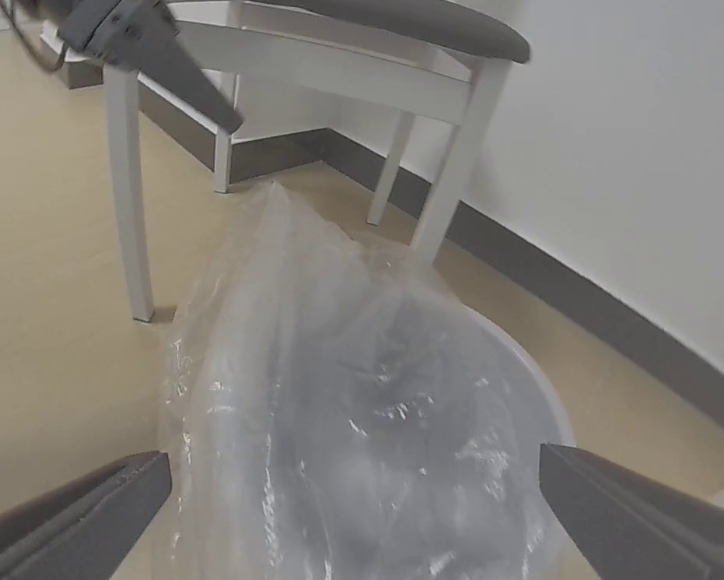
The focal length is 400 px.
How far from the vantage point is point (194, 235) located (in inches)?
26.52

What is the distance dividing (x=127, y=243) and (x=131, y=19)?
323 millimetres

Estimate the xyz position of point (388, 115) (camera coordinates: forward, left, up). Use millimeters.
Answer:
(840, -60, 384)

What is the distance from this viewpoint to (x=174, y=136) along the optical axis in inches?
35.91

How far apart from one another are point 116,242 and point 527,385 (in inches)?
25.52

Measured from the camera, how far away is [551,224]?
71.5 centimetres

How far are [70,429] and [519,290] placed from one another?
2.561 ft

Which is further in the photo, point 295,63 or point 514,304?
point 514,304

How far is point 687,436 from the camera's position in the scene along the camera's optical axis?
58.3 centimetres

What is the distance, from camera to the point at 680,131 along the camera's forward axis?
1.664 feet

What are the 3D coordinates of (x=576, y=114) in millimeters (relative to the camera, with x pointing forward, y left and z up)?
(604, -372, 294)

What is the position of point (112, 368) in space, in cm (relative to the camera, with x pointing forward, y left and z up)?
(45.3, 31.3, -10.4)

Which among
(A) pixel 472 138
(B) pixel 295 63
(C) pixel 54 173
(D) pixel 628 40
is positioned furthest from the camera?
(C) pixel 54 173

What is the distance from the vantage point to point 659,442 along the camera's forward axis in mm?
564

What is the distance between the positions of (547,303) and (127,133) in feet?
2.51

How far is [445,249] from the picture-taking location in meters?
0.84

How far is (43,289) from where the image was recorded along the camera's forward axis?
0.50 m

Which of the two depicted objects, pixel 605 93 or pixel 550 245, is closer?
pixel 605 93

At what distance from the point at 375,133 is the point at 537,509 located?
0.82m

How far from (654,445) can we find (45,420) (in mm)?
865

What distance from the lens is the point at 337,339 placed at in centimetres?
29.2

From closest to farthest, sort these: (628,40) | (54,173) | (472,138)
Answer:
(472,138) < (628,40) < (54,173)

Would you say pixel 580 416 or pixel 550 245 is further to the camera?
pixel 550 245
